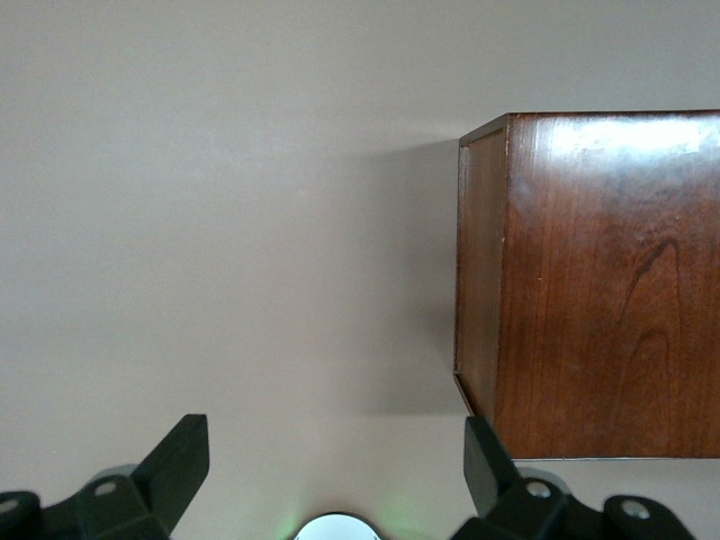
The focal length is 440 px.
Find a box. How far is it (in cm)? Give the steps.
Position in the image: (596, 282)
Opposite edges: (586, 113), (586, 456)
Apparent span = 456 - 113 = 343 px
Physical span ≈ 33.7 cm
Depth = focal length · physical span / apparent span = 440 · 33.7 / 343 = 43.2 cm
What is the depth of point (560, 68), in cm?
57.0
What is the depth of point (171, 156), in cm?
59.6
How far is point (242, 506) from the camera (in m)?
0.701
